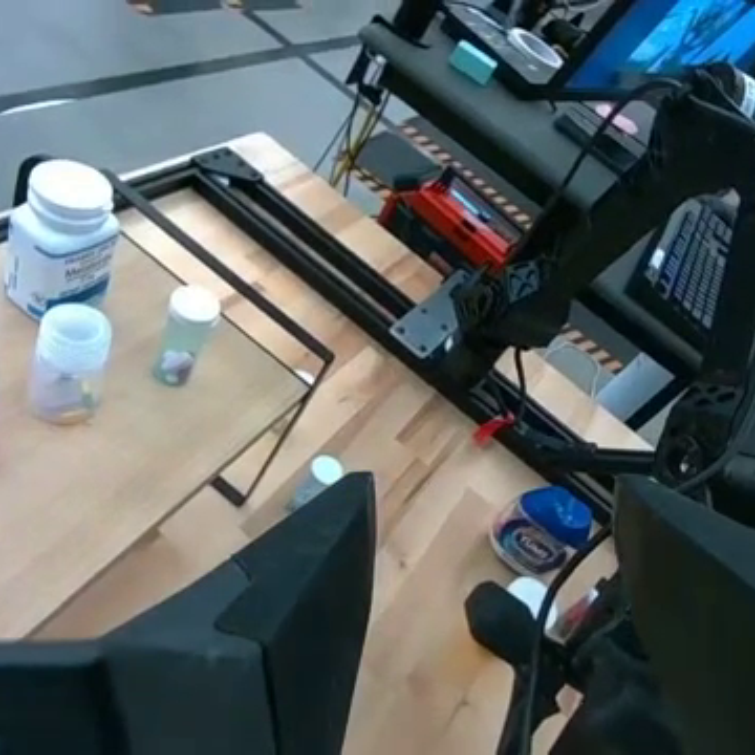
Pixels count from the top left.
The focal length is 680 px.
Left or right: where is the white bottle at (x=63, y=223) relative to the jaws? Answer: left
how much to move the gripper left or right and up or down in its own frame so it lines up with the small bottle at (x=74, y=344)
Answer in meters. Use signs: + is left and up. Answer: +0.182, -0.037
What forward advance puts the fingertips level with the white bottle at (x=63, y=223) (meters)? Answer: 0.257
